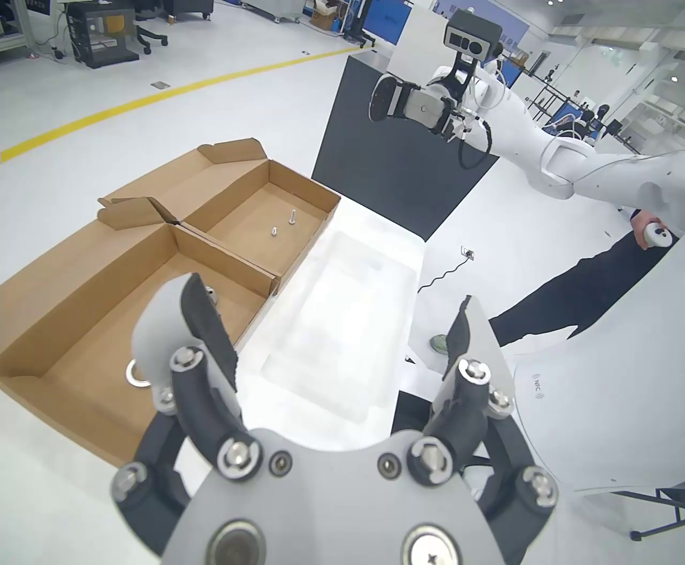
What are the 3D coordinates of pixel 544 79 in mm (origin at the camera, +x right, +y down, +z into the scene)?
(4236, -4141, 4682)

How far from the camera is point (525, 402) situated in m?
0.363

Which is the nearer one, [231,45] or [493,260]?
[493,260]

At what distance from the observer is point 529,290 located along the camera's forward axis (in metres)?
2.165

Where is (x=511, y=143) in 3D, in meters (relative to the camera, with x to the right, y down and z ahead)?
(0.362, -0.289, 0.499)

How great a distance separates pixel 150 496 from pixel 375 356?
475 millimetres

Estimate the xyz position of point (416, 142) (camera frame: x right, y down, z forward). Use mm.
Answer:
(363, -629, 1100)

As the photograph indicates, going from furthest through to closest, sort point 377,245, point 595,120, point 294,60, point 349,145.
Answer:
point 595,120
point 294,60
point 349,145
point 377,245

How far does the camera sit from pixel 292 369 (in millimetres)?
444

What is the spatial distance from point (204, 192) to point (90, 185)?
1.321 meters

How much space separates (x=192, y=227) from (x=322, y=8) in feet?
21.964

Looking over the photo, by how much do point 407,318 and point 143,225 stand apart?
0.584 metres

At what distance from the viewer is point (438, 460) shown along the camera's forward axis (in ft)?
0.183

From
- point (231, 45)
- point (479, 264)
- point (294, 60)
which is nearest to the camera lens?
point (479, 264)

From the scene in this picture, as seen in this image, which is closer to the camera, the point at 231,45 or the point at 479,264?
the point at 479,264

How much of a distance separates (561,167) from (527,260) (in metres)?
2.398

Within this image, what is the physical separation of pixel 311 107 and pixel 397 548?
3.436 m

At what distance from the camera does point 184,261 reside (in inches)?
19.27

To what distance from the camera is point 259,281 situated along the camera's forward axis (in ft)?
1.552

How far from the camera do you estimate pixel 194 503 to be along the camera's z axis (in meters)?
0.050

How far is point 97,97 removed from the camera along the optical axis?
1.692m

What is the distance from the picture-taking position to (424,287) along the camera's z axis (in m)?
1.709

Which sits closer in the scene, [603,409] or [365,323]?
[603,409]
